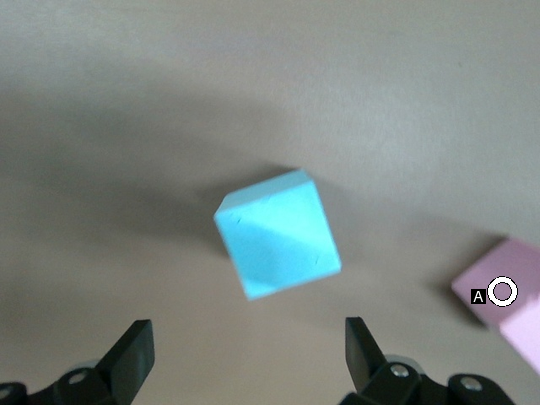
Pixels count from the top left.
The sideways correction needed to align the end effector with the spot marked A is 17 cm right.
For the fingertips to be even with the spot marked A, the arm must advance 6 cm.
